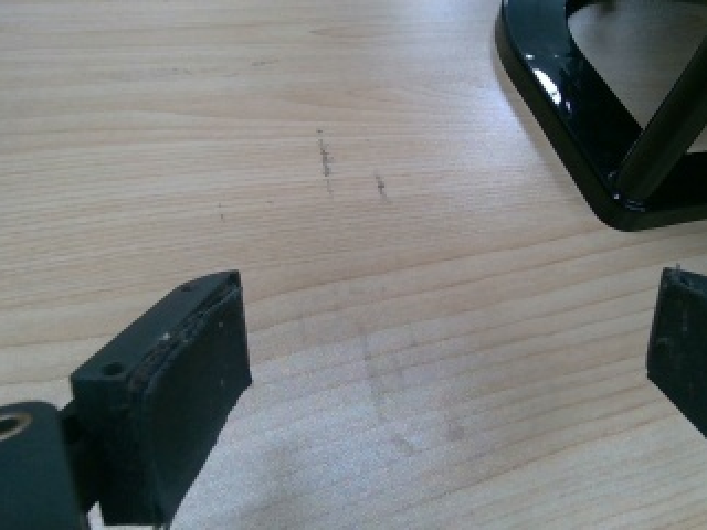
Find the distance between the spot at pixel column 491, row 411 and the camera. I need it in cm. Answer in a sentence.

Seen from the camera, the spot at pixel column 491, row 411 lies at a depth of 14.8 centimeters.

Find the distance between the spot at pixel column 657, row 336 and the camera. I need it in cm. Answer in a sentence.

Seen from the camera, the spot at pixel column 657, row 336 lies at a depth of 9.0 centimeters.

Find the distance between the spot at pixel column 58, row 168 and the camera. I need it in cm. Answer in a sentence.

Seen from the camera, the spot at pixel column 58, row 168 lies at a depth of 20.5 centimeters.

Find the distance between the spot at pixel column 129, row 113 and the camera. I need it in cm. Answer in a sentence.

Seen from the camera, the spot at pixel column 129, row 113 lies at a depth of 22.6 centimeters.

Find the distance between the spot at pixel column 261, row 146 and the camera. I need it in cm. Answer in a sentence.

Seen from the camera, the spot at pixel column 261, row 146 lies at a depth of 21.6 centimeters.

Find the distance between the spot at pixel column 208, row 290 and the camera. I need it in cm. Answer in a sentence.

Seen from the camera, the spot at pixel column 208, row 290 lies at a depth of 8.8 centimeters.

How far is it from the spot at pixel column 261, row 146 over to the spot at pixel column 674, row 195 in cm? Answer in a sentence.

The vector from the spot at pixel column 261, row 146 to the spot at pixel column 674, row 195 has a length of 17.8 centimeters.

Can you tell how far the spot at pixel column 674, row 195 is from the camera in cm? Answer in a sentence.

In camera coordinates, the spot at pixel column 674, row 195 has a depth of 18.8 centimeters.

